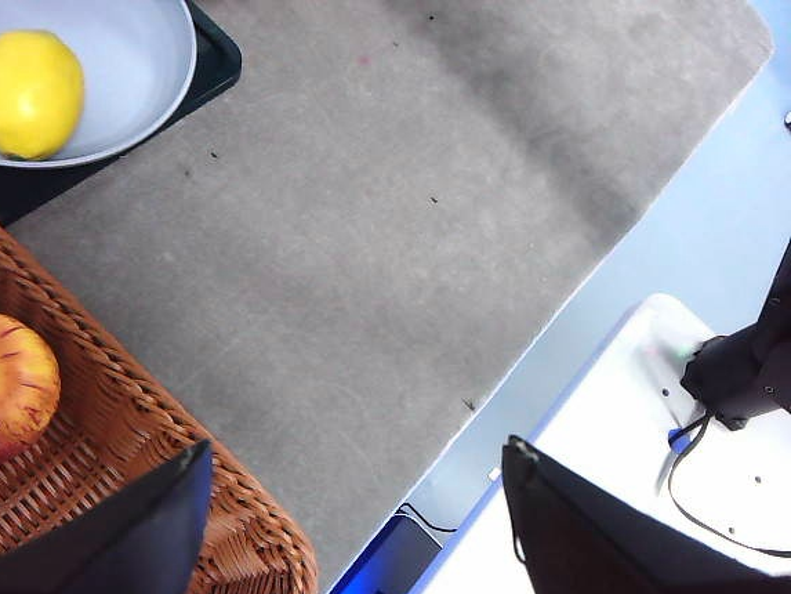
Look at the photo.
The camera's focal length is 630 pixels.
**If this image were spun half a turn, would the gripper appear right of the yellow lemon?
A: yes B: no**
B

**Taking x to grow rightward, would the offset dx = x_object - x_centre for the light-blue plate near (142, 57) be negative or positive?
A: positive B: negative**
B

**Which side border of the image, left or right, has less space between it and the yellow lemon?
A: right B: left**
B

